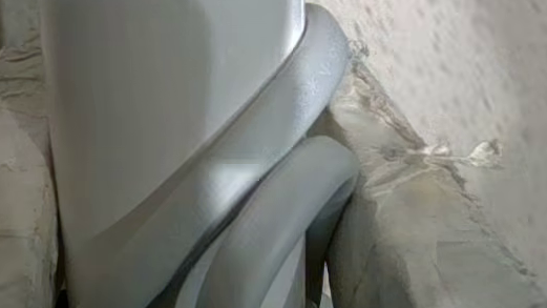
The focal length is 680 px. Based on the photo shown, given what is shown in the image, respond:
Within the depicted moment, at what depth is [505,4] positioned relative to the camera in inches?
10.16

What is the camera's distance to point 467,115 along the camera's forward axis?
0.266 m

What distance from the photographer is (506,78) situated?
0.269m

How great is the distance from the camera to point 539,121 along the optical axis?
0.929 feet

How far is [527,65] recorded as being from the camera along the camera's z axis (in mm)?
272

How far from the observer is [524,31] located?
0.266m

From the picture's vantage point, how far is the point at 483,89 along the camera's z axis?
26.6 cm

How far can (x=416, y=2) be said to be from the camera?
0.241m
